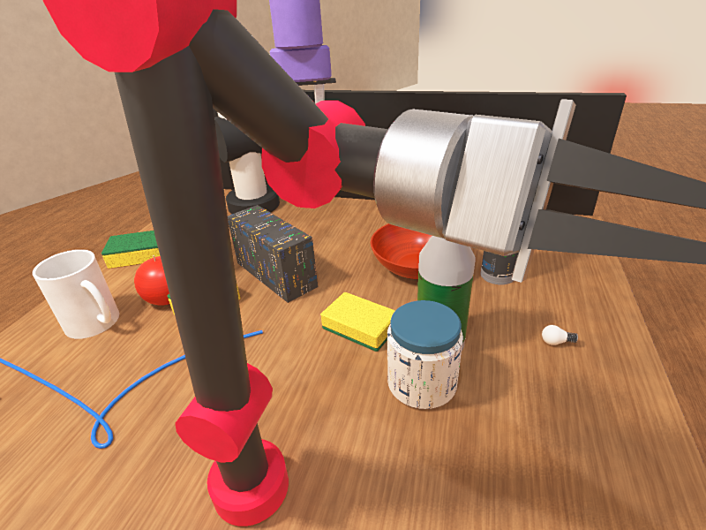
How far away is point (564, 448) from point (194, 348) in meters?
0.41

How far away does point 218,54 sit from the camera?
219 millimetres

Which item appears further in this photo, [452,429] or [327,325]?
[327,325]

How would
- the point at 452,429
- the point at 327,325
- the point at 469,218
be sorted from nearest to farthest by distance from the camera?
the point at 469,218 → the point at 452,429 → the point at 327,325

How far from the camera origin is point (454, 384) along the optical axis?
0.53 meters

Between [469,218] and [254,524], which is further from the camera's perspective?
[254,524]

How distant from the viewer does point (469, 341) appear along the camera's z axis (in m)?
0.62

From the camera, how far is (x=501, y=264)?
709 millimetres

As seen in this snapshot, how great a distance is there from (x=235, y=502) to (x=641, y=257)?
39.2cm

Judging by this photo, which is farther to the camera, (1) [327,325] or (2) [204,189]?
(1) [327,325]

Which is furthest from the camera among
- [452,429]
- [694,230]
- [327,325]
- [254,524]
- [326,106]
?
[694,230]

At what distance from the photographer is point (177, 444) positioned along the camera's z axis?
50.6 centimetres

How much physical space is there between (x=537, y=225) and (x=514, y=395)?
1.244ft

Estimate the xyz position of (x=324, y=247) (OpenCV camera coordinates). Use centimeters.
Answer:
(-5.6, -3.4, 85.9)

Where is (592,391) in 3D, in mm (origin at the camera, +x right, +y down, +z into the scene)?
(296, 156, 540)

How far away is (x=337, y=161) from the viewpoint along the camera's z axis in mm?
281

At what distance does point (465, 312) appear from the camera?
56.8 centimetres

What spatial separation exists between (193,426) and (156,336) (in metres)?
0.35

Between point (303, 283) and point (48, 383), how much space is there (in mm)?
375

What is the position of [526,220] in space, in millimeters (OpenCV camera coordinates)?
(93, -24, 236)

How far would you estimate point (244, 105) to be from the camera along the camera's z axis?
0.802 ft

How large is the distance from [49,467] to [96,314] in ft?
0.77

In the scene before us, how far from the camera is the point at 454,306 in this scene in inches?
21.64
